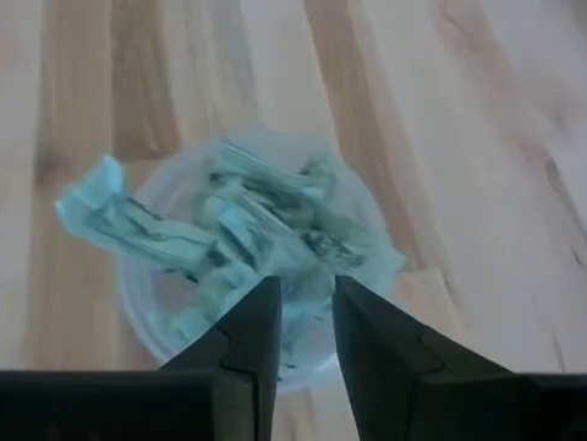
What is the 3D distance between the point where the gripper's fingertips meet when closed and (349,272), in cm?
3.7

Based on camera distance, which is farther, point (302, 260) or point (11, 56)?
point (11, 56)

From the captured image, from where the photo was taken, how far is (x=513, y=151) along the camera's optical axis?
25.0 centimetres

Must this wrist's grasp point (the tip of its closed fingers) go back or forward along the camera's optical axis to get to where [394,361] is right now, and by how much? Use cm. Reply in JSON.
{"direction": "back", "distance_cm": 4.2}

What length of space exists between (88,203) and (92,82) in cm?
13.7

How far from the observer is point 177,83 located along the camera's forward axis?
0.789ft

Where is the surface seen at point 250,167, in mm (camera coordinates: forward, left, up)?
(147, 16, 20)

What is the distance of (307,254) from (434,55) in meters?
0.20

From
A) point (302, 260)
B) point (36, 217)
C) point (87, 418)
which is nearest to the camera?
point (87, 418)

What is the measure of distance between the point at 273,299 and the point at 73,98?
210 mm

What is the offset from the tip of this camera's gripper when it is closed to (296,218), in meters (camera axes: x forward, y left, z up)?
(0.036, 0.003, 0.020)

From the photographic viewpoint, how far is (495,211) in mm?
233

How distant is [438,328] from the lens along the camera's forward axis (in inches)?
8.04

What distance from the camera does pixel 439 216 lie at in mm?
228

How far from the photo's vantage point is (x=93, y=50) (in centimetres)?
24.3

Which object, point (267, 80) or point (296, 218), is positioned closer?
point (296, 218)

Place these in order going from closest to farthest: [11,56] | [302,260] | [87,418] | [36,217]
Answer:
1. [87,418]
2. [302,260]
3. [36,217]
4. [11,56]

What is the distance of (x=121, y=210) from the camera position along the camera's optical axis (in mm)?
138

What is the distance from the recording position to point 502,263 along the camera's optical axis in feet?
0.73

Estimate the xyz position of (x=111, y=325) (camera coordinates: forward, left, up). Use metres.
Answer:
(0.186, 0.088, -0.051)

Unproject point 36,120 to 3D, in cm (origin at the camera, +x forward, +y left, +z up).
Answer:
(22.0, 15.0, 5.8)

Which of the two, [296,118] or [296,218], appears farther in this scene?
[296,118]

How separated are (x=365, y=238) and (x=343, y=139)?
0.350 feet

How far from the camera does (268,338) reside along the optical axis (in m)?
0.07

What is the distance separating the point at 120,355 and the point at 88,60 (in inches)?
7.09

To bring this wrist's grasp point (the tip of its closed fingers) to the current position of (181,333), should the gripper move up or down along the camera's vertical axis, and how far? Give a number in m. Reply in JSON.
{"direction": "down", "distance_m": 0.019}

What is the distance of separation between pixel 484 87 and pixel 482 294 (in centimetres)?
13.9
